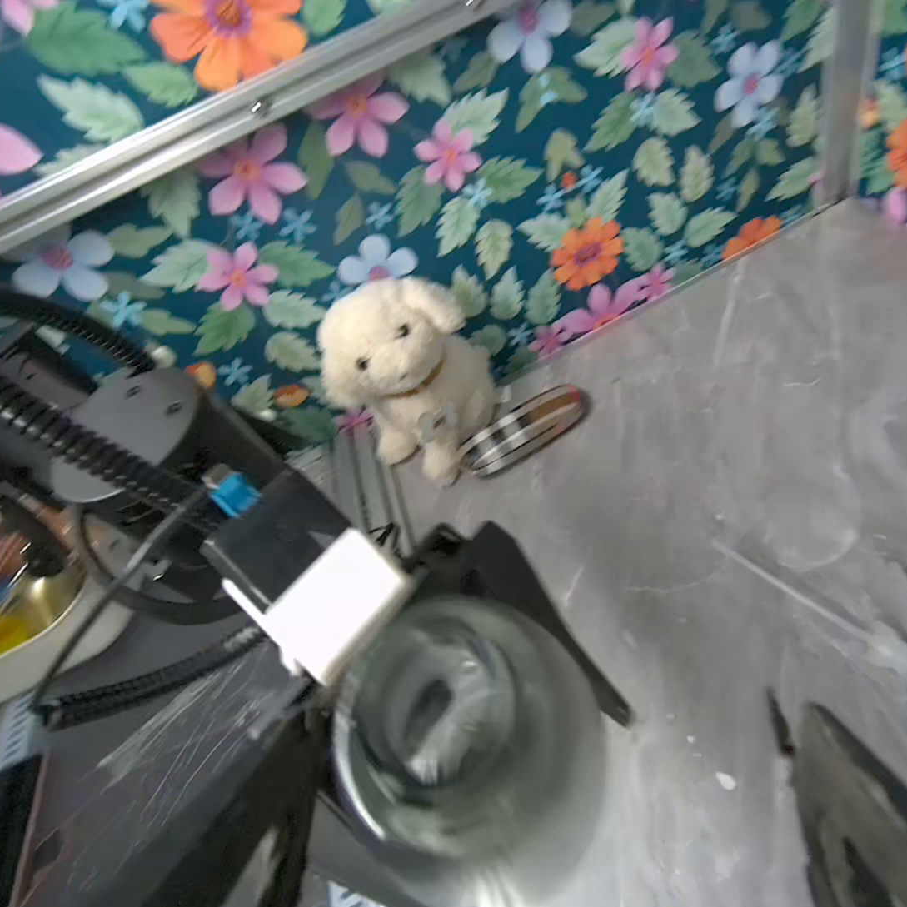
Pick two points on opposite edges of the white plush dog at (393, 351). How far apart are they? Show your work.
Physical size ~ 20.8 cm
Edges: (346, 295), (468, 440)
Size in pixels = sqrt((468 - 346)**2 + (440 - 295)**2) = 189 px
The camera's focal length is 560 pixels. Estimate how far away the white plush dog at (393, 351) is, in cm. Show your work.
Distance = focal length * physical size / size in pixels = 560 * 20.8 / 189 = 61.6 cm
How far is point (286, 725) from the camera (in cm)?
9.5
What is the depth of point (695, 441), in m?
0.619
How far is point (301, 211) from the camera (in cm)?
57.9
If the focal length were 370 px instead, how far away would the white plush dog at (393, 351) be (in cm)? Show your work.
Distance = focal length * physical size / size in pixels = 370 * 20.8 / 189 = 40.7 cm
